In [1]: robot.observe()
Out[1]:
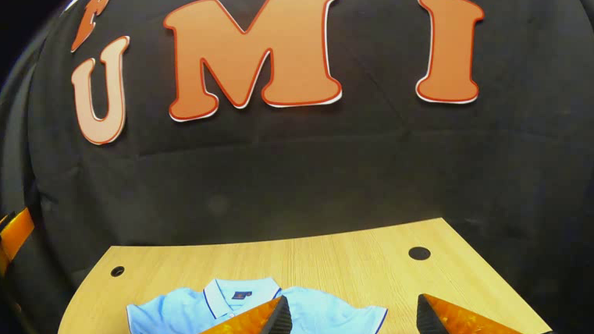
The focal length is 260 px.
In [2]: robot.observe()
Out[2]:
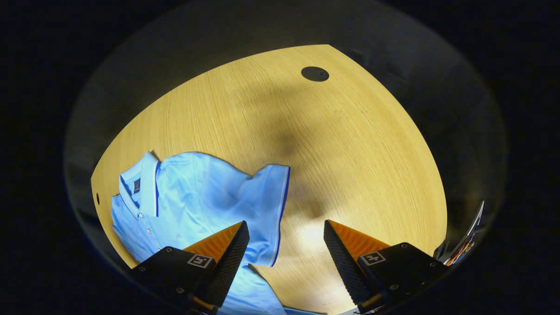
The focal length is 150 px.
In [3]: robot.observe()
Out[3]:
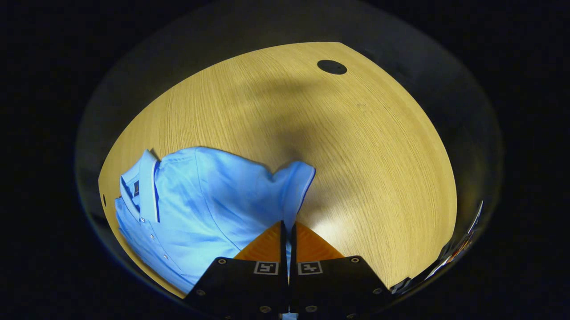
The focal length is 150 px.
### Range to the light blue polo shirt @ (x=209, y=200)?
5.7 inches

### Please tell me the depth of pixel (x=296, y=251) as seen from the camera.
3.4 inches

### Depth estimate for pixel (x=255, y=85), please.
7.1 inches

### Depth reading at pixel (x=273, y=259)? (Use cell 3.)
3.0 inches

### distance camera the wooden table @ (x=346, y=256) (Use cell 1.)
21.0 inches

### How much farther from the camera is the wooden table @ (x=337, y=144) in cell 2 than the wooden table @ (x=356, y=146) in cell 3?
1.0 inches

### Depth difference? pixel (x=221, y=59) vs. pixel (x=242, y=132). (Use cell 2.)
2.0 inches

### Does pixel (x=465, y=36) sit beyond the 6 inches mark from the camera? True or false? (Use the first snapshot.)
true

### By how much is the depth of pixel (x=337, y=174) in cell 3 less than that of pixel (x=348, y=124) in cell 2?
1.5 inches

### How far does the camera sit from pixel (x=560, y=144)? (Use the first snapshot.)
13.8 inches

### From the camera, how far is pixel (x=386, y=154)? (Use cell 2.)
6.8 inches

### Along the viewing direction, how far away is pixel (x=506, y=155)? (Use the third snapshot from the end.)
19.6 inches

